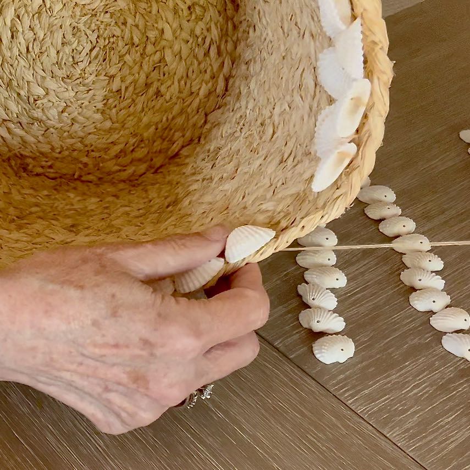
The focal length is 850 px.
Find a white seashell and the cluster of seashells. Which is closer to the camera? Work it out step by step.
White seashell: pixel (350, 49), depth ≈ 45.3 cm
Cluster of seashells: pixel (323, 297), depth ≈ 56.3 cm
Comparison: 45.3 < 56.3
Answer: white seashell
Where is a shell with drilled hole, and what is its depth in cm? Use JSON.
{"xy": [246, 242], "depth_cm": 46.5}
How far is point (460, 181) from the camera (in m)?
0.663
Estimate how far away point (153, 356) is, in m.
0.444
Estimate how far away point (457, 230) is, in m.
0.619
